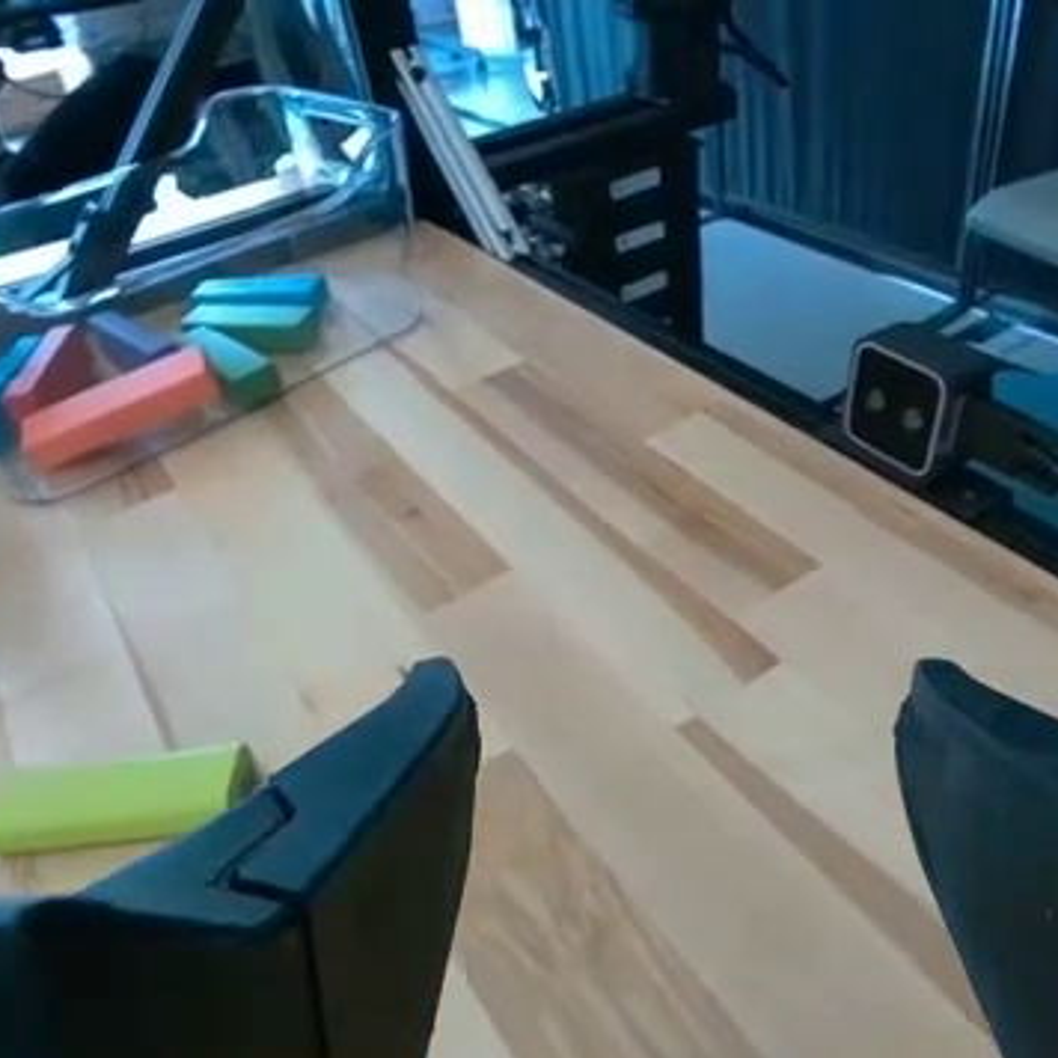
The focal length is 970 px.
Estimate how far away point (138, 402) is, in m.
0.443
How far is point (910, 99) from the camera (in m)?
2.112
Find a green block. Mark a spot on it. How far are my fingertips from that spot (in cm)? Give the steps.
Where the fingertips would meet: pixel (684, 712), depth ≈ 11.0 cm
Green block: pixel (111, 797), depth ≈ 28.0 cm
Forward = object depth - fingertip depth = 28.0 - 11.0 = 17.0 cm
Right of the fingertips ≈ -15.2 cm
Down from the fingertips ≈ 5.5 cm
Distance = √(forward² + right² + down²) = √(17.0² + (-15.2)² + 5.5²) = 23.5 cm
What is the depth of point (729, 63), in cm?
224.9
